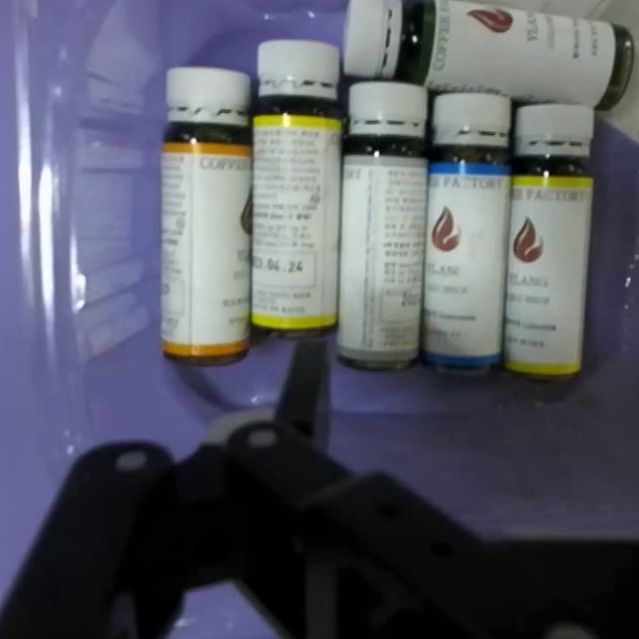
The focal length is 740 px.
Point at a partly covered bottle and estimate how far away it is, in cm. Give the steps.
Location: (444, 45)
Edge pixels: (345, 32), (630, 70)
Size in pixels = √((630 - 345)² + (70 - 32)²) = 288 px
Real size ≈ 7.9 cm
Depth = focal length · real size / size in pixels = 740 · 7.9 / 288 = 20.3 cm
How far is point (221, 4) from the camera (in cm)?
21.0
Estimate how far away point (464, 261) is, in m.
0.21
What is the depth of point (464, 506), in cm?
23.9
